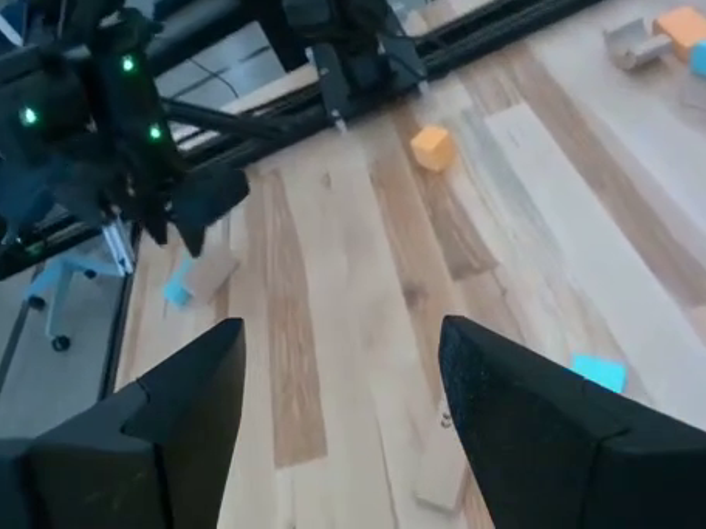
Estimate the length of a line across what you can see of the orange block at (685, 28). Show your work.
Real size ~ 3.4 cm
Edge pixels: (674, 39), (701, 14)
Size in pixels = sqrt((701 - 674)**2 + (39 - 14)**2) = 37 px
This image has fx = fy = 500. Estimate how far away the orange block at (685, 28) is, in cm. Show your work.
Depth = focal length * real size / size in pixels = 500 * 3.4 / 37 = 45.9 cm
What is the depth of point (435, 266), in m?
0.45
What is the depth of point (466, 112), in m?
0.55
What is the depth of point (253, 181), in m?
0.65
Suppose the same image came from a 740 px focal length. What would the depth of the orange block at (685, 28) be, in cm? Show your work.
Depth = focal length * real size / size in pixels = 740 * 3.4 / 37 = 68.0 cm
